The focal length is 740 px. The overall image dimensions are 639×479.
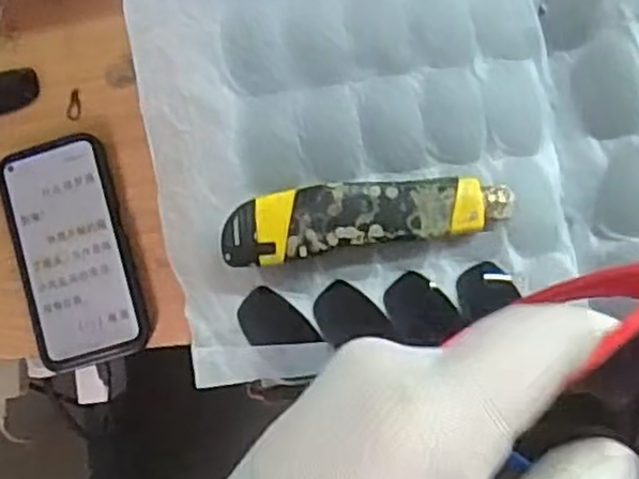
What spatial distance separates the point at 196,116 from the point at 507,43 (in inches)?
7.23

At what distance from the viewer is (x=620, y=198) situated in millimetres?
419

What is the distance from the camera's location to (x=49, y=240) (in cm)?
53.6

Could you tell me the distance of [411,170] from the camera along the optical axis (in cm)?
42.4

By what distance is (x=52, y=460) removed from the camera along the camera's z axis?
896 millimetres

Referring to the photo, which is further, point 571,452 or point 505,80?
point 505,80

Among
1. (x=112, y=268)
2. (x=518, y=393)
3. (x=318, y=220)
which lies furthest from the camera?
(x=112, y=268)

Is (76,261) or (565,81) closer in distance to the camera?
(565,81)

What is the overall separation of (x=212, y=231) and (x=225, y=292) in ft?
0.12

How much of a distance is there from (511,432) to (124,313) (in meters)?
0.40

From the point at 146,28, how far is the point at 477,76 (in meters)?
0.19

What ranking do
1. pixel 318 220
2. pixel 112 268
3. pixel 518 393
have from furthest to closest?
1. pixel 112 268
2. pixel 318 220
3. pixel 518 393

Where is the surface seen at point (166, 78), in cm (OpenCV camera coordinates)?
(-8.3, -8.8, 40.2)

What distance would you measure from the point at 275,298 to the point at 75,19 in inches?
11.93

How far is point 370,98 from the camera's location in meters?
0.43

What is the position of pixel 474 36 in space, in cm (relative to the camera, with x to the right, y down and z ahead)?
(8.9, -11.6, 42.7)

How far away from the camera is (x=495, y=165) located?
1.391 ft

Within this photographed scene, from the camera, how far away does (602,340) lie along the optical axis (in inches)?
7.23

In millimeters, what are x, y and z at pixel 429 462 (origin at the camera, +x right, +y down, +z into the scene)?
(25, 51, 170)

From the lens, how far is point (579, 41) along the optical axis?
0.43m

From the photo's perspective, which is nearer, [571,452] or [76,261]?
[571,452]

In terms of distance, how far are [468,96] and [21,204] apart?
32.9cm

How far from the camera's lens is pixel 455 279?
41.6 cm
